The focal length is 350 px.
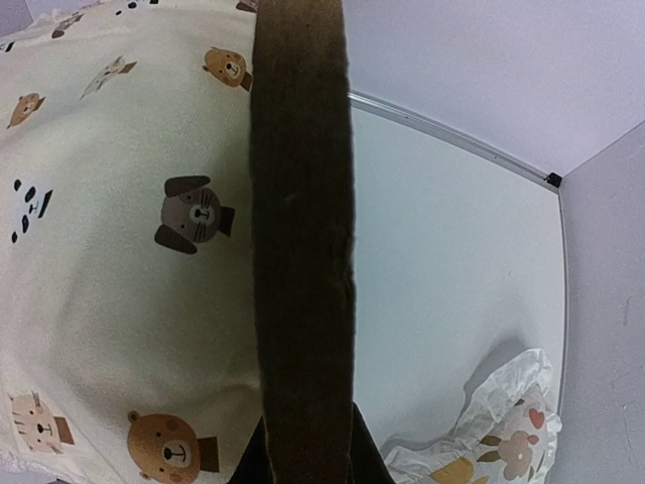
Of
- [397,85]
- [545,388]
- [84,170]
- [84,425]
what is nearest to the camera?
[84,425]

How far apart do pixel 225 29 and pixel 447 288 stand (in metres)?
0.406

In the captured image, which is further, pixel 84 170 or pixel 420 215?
pixel 420 215

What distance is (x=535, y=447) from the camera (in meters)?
0.314

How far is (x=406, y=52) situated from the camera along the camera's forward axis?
43.8cm

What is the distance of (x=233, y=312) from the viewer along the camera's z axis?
0.108 m

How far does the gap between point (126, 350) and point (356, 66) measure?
0.510 m

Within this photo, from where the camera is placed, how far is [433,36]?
399 mm

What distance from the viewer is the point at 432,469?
0.314 metres

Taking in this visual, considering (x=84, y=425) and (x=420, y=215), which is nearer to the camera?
(x=84, y=425)

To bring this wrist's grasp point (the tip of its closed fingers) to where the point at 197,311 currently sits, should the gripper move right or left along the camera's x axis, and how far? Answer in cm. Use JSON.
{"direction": "left", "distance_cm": 3.7}

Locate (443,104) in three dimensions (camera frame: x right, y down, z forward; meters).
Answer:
(0.212, -0.228, 0.517)

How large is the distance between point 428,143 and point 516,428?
0.434 metres

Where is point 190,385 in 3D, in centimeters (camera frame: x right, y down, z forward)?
(-4.0, 4.5, 9.9)

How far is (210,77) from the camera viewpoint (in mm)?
137

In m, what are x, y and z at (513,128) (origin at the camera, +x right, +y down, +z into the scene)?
(0.346, -0.199, 0.518)

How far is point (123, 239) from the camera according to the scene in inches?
4.15

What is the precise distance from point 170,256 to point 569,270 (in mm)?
647

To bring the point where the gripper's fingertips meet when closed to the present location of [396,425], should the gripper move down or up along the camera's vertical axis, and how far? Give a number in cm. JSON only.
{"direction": "down", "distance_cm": 16.7}

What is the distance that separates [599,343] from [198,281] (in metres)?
0.592

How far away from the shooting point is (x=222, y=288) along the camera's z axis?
0.109 metres

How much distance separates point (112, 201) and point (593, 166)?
73.3 centimetres

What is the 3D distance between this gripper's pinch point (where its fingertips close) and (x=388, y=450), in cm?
34.0

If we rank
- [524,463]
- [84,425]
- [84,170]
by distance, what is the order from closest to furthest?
[84,425] < [84,170] < [524,463]

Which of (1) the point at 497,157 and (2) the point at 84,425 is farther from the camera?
(1) the point at 497,157

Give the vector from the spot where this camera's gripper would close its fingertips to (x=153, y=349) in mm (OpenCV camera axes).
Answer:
(-50, -19, 4)

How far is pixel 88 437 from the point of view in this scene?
0.292 feet
